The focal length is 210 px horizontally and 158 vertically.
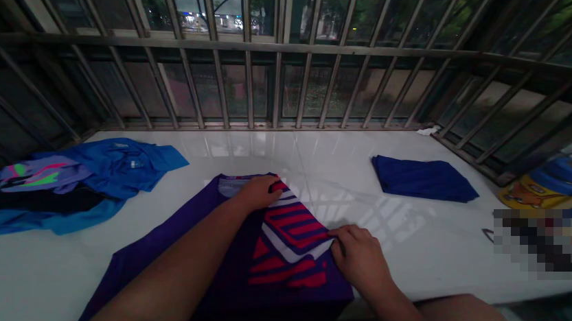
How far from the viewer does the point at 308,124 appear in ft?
3.04

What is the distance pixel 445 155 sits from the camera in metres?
0.87

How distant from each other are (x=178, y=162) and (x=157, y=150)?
0.09 meters

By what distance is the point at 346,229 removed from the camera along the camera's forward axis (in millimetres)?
523

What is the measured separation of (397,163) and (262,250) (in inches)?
21.14

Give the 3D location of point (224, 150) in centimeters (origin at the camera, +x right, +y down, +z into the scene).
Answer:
(-29.5, -6.8, 102.6)

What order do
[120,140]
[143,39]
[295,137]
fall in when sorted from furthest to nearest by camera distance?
[295,137]
[120,140]
[143,39]

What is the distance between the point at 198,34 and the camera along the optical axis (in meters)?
0.57

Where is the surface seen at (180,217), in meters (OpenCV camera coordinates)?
(-0.254, 0.176, 0.556)

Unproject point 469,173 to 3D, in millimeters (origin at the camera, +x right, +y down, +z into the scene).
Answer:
(662, 55, 790)

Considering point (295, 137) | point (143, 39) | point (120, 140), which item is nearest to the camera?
point (143, 39)

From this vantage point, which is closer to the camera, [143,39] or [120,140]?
[143,39]

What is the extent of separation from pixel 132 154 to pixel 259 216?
17.97 inches

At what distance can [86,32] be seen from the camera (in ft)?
1.75

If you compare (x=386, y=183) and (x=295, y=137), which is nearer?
(x=386, y=183)

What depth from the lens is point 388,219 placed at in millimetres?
1525

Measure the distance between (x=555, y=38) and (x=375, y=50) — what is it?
1.471 ft

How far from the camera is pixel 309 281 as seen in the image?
47.2 centimetres

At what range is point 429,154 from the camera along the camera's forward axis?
36.00 inches

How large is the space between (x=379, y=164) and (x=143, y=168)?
75.3 centimetres

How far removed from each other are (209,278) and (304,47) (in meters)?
0.74

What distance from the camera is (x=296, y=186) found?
50.05 inches
